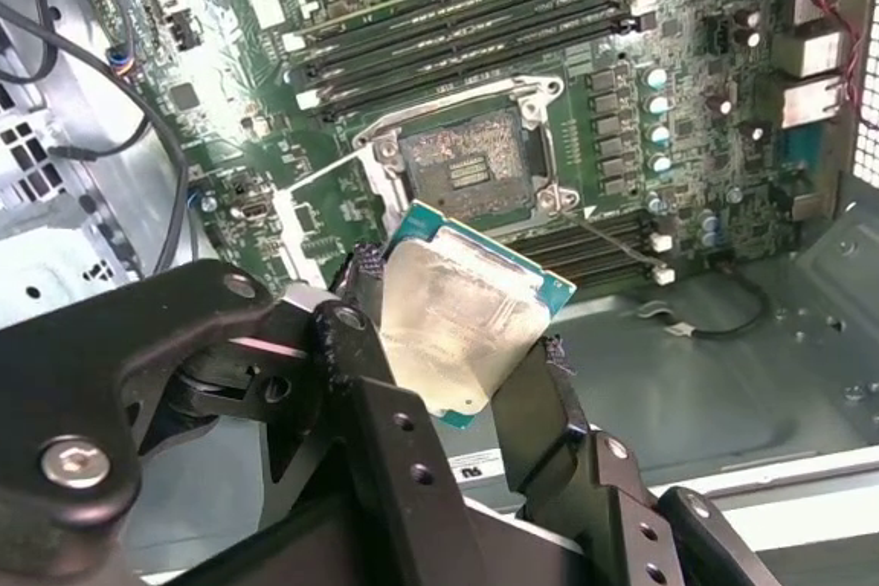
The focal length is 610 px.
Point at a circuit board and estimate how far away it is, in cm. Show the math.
Position in the image: (533, 118)
Opposite edges: (183, 144), (785, 144)
Apparent size = 785 - 183 = 602 px
Real size: about 29.4 cm
Depth = focal length * real size / apparent size = 610 * 29.4 / 602 = 29.8 cm
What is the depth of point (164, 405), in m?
0.098
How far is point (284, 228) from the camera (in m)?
0.271
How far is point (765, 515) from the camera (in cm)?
22.8
